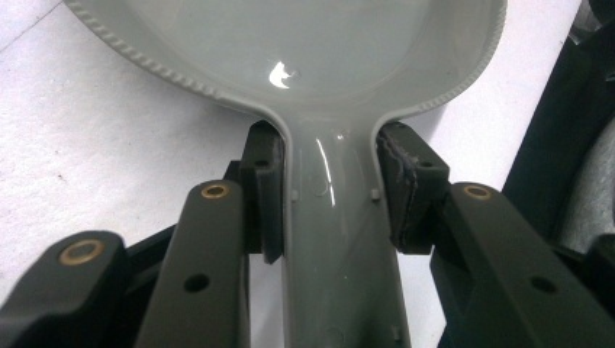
Taking depth into account, what's the distance between the spot at pixel <245, 174> and the spot at pixel <68, 210>? (in mm) A rough figure will do. -> Roughly 70 mm
How far away from the viewer does the spot at pixel <68, 210> sit? (in mm) A rough figure will do. -> Roughly 105 mm
Is the spot at pixel <245, 174> farther from the camera than the spot at pixel <519, 108>, or is it the other way around? -> The spot at pixel <519, 108>
Can you tell how far the spot at pixel <495, 158> is from the camera? (in mm) A rough figure will do. -> Roughly 157 mm
How far is the spot at pixel <2, 100> from where the picture was taken? (in mm) A rough figure will do. -> Roughly 106 mm
Measure the straight-line distance from the spot at pixel <519, 108> to the spot at pixel <2, 100>. (in mm) A rough figure will do. -> Roughly 226 mm
